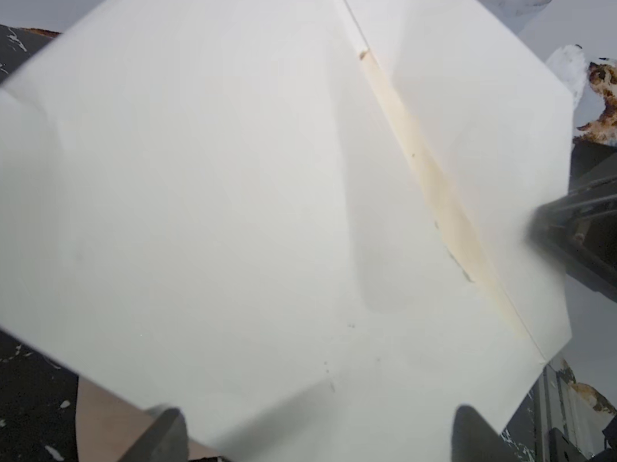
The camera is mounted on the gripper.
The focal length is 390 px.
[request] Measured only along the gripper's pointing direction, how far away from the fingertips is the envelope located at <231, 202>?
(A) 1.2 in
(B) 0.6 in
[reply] A
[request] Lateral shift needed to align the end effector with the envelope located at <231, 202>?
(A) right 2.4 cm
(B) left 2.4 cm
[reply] B
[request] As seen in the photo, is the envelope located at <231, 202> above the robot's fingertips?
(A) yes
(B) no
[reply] A
